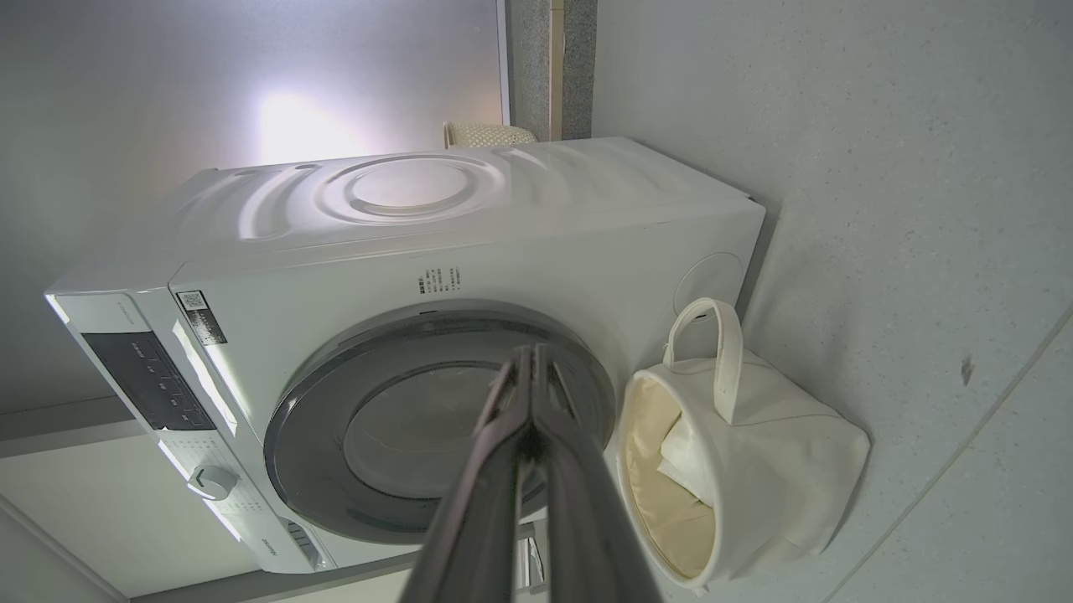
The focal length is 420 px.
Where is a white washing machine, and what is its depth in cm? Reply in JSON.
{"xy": [299, 315], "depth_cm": 45.0}
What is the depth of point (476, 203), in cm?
56.2
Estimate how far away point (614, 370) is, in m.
0.633
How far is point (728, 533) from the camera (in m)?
0.459
